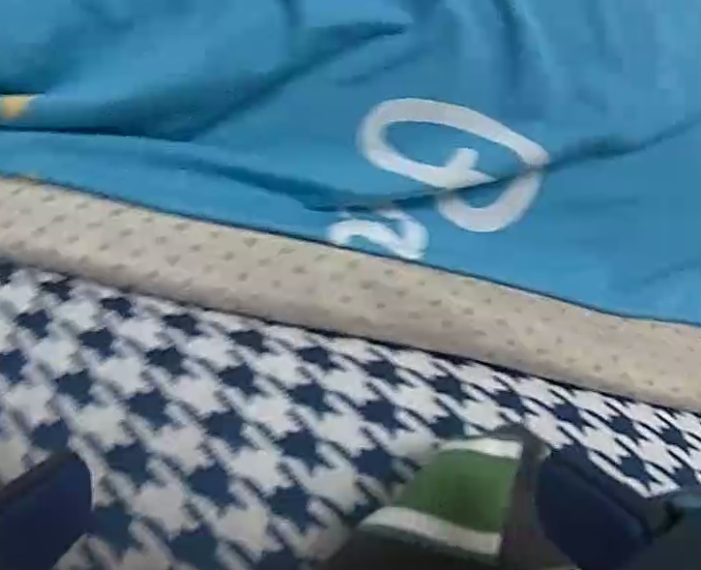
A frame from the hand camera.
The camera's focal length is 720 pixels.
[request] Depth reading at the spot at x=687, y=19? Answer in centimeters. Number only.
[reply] 26.1
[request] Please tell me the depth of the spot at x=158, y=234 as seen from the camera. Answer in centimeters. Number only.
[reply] 26.0
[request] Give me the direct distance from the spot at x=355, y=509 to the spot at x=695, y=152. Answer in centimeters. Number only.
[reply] 20.2
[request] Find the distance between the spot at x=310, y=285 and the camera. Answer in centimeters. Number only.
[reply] 26.8
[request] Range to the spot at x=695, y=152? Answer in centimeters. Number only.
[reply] 27.7
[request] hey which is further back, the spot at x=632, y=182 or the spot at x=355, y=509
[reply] spot at x=632, y=182
